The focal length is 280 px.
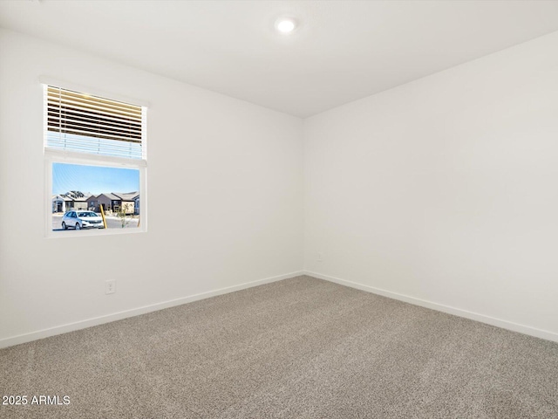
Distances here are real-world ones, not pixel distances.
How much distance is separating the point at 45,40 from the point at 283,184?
9.97ft

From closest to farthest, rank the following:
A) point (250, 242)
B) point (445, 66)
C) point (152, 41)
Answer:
1. point (152, 41)
2. point (445, 66)
3. point (250, 242)

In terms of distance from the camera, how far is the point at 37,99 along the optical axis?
2.42m

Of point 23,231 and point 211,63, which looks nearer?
point 23,231

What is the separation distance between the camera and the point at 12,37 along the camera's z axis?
2312 mm

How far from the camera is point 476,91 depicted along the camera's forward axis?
277 cm

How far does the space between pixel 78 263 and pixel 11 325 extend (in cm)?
63

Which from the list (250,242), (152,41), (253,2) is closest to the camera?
(253,2)

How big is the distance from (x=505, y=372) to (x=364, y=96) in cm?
319

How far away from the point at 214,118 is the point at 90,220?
1801mm

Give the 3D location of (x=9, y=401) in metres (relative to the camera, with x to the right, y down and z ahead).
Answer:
(-1.57, 1.12, 1.63)

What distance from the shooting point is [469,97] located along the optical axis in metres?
2.81

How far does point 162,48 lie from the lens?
258 centimetres

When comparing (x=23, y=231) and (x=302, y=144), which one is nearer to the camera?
(x=23, y=231)

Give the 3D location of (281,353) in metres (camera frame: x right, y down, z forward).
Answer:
(0.02, 1.12, 2.18)

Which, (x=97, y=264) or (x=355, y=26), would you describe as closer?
(x=355, y=26)

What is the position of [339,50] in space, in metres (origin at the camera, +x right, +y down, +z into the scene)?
(0.56, -1.48, 2.61)

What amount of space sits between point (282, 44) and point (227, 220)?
6.95 feet

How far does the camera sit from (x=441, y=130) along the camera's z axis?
9.91ft

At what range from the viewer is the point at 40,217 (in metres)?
2.42

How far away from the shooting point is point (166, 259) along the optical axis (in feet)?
10.3

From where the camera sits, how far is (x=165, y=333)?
2.54m

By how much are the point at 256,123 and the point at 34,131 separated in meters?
2.45
